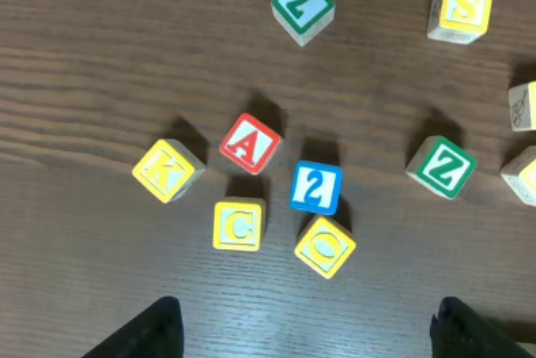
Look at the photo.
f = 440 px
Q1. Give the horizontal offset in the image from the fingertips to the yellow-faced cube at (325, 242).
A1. right: 14 millimetres

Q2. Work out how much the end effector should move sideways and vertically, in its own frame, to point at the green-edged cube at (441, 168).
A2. right: 86 millimetres; down: 50 millimetres

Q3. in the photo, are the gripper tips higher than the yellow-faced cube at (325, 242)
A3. no

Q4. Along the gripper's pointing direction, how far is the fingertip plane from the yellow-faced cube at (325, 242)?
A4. 159 millimetres

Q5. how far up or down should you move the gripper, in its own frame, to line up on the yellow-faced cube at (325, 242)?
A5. down: 94 millimetres

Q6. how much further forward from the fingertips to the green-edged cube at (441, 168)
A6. 177 millimetres

